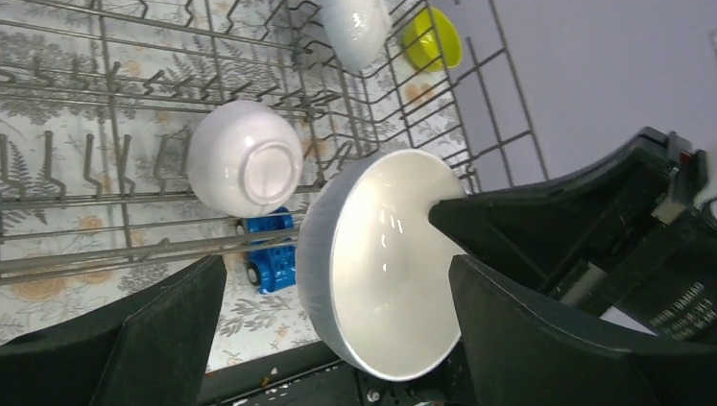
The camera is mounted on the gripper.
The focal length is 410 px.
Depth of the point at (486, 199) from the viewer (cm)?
23.6

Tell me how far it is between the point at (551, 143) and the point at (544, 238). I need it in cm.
56.2

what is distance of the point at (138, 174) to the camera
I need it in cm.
40.4

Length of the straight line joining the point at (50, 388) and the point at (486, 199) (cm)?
21.5

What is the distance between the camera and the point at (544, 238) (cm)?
22.0

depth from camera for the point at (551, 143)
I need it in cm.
71.7

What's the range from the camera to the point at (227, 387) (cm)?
40.9

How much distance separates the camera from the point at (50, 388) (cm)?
5.8

